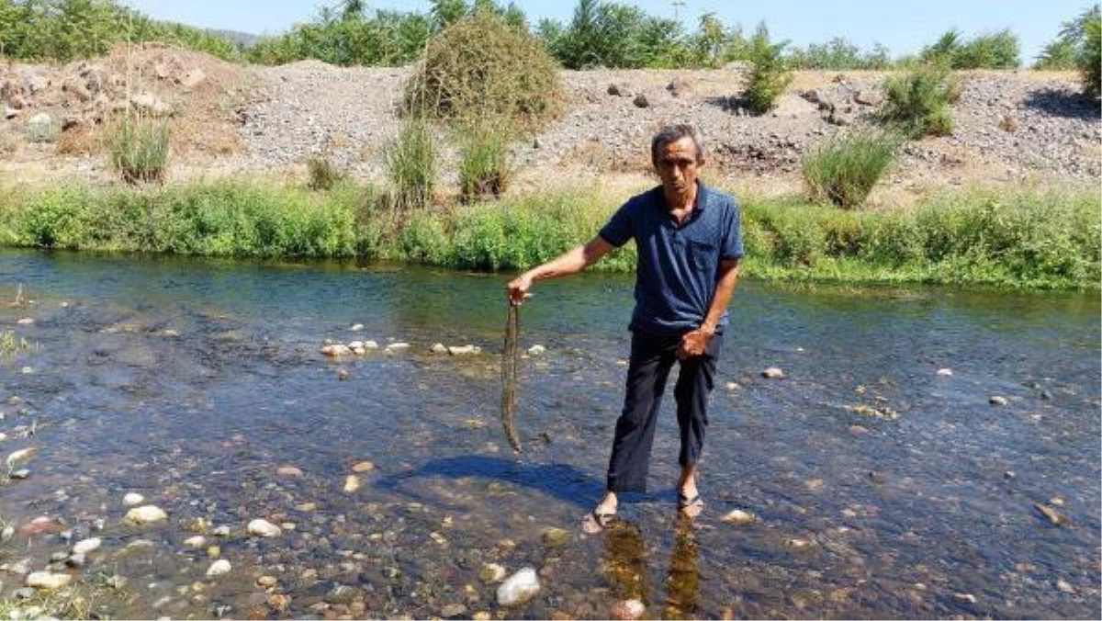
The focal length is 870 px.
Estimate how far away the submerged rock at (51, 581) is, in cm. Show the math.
Edge pixels: (25, 578), (69, 582)
True size ≈ 22.4 cm
Size in pixels = √((69 − 25)² + (582 − 578)²) = 44 px
Distance from the camera = focal length × true size / size in pixels = 870 × 22.4 / 44 = 442.9 cm
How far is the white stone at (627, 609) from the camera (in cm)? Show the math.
Edge pixels: (612, 610), (645, 610)
True size ≈ 17.5 cm
Size in pixels = 645 − 612 = 33 px
Distance from the camera = focal length × true size / size in pixels = 870 × 17.5 / 33 = 461.4 cm
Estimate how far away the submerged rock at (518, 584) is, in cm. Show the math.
Edge pixels: (497, 602), (537, 575)
True size ≈ 25.9 cm
Size in pixels = √((537 − 497)² + (602 − 575)²) = 48 px
Distance from the camera = focal length × true size / size in pixels = 870 × 25.9 / 48 = 469.4 cm
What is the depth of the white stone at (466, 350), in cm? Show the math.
Edge pixels: (447, 351), (480, 349)
True size ≈ 37.0 cm
Size in pixels = √((480 − 447)² + (351 − 349)²) = 33 px
Distance from the camera = focal length × true size / size in pixels = 870 × 37.0 / 33 = 975.5 cm
